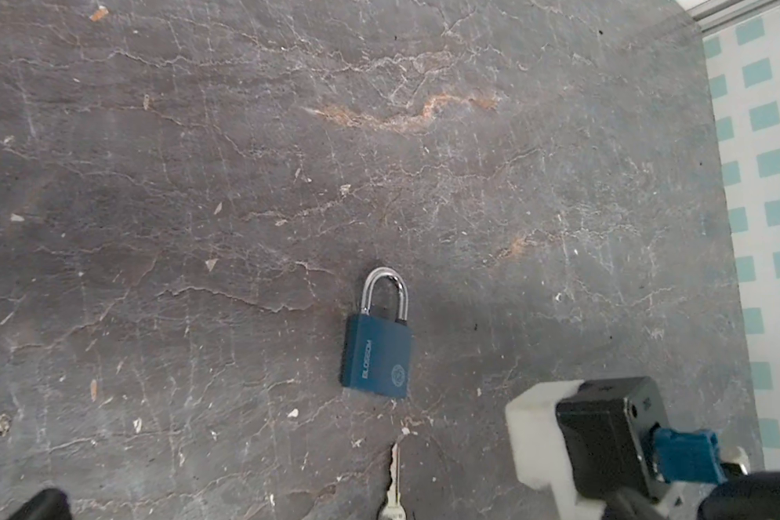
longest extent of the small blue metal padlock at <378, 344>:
6.7 cm
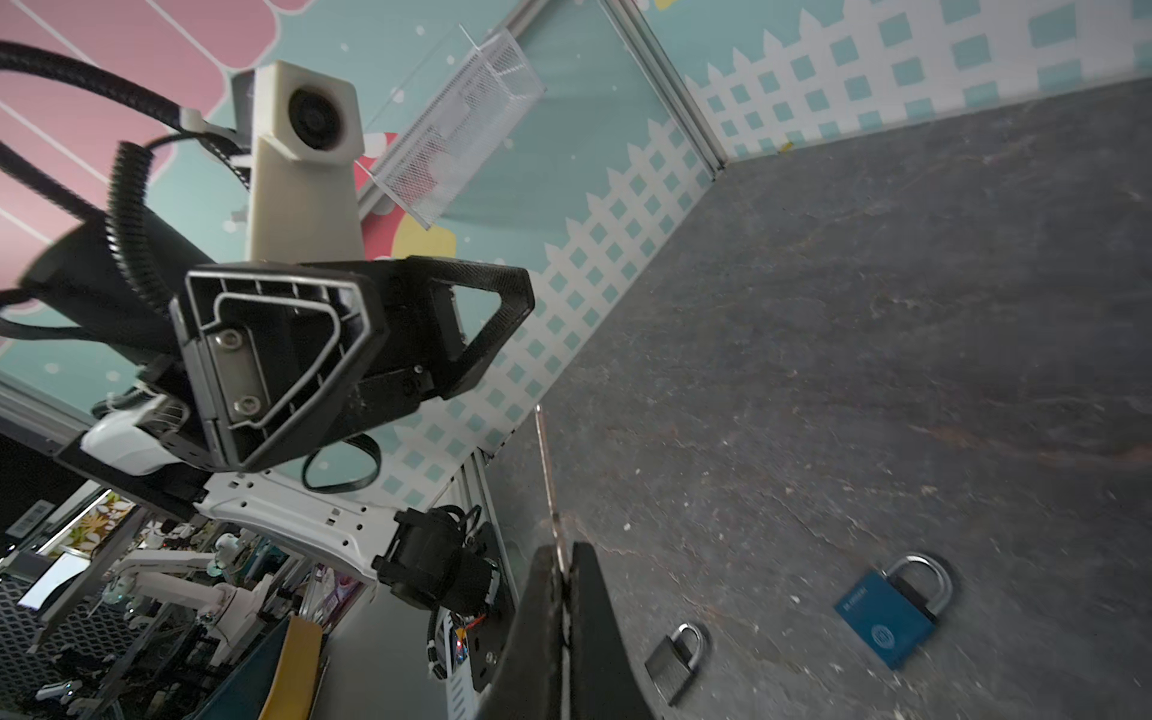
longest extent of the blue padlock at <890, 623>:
6.4 cm
